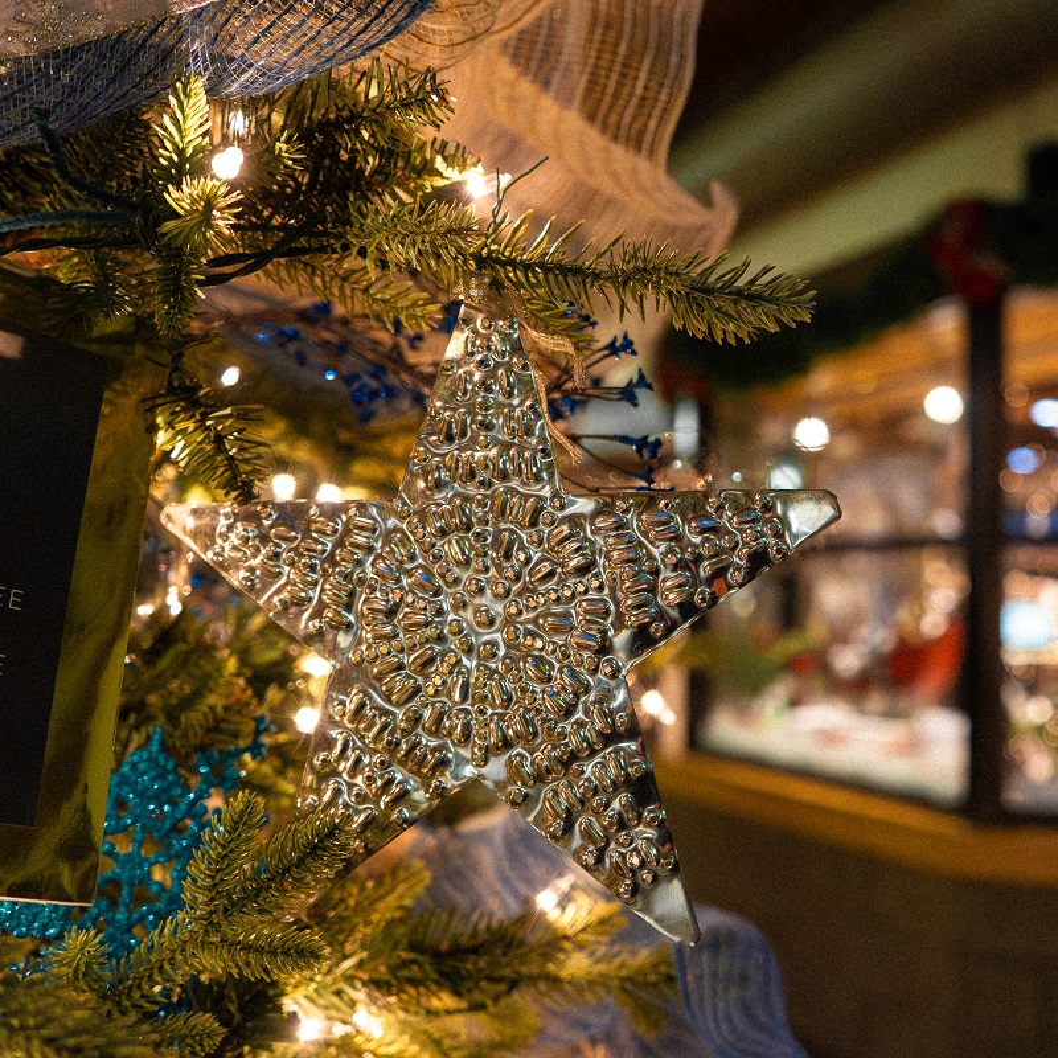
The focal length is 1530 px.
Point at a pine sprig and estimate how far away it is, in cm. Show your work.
Pixel: (240, 905)
Endpoints: (118, 1008), (348, 815)
Span in pixels = √((348 − 118)² + (1008 − 815)²) = 300 px
Physical span ≈ 8.1 cm
Distance = focal length × physical span ÷ span in pixels = 1530 × 8.1 ÷ 300 = 41.3 cm
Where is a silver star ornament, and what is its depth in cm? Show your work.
Pixel: (496, 620)
Endpoints: (168, 509), (697, 927)
Span in pixels = √((697 − 168)² + (927 − 509)²) = 674 px
Physical span ≈ 20.4 cm
Distance = focal length × physical span ÷ span in pixels = 1530 × 20.4 ÷ 674 = 46.3 cm
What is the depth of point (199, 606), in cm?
51.1
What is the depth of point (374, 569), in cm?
46.9
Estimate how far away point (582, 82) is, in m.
0.582
